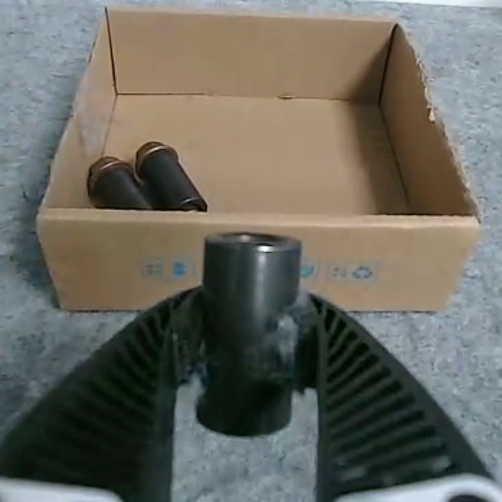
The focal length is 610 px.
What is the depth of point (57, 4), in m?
0.40
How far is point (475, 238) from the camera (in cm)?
21.5
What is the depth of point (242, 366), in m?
0.11
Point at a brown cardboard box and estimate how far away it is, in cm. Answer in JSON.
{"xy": [298, 119], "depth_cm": 33.1}
